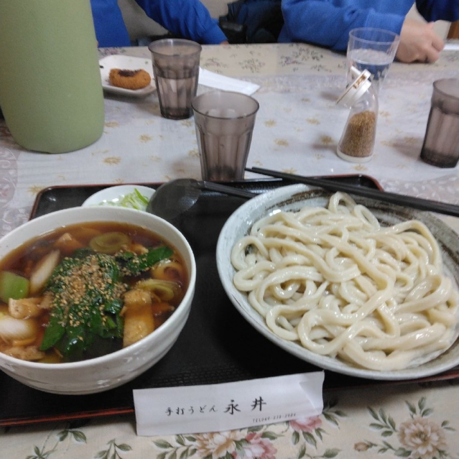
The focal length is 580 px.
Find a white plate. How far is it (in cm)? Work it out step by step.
Location: (118, 196)
Edges: (81, 204), (154, 191)
Size in the image = sqrt((154 - 81)**2 + (204 - 191)**2) = 74 px
Physical size ~ 7.4 cm
Distance from the camera = focal length * physical size / size in the image = 580 * 7.4 / 74 = 58.0 cm
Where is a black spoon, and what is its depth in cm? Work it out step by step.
Location: (186, 196)
Edges: (147, 204), (254, 193)
Size in the image = sqrt((254 - 147)**2 + (204 - 193)**2) = 108 px
Physical size ~ 10.5 cm
Distance from the camera = focal length * physical size / size in the image = 580 * 10.5 / 108 = 56.4 cm
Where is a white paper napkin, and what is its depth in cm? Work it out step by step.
Location: (226, 82)
Edges: (199, 76), (257, 90)
Size in the image = sqrt((257 - 199)**2 + (90 - 76)**2) = 60 px
Physical size ~ 8.7 cm
Distance from the camera = focal length * physical size / size in the image = 580 * 8.7 / 60 = 84.1 cm
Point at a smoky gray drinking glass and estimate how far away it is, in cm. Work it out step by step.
Location: (223, 133)
Edges: (223, 179), (225, 92)
Size in the image = sqrt((225 - 223)**2 + (179 - 92)**2) = 87 px
Physical size ~ 9.4 cm
Distance from the camera = focal length * physical size / size in the image = 580 * 9.4 / 87 = 62.7 cm
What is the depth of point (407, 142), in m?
0.740
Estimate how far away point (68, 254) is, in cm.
48.4
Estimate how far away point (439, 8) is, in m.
1.126
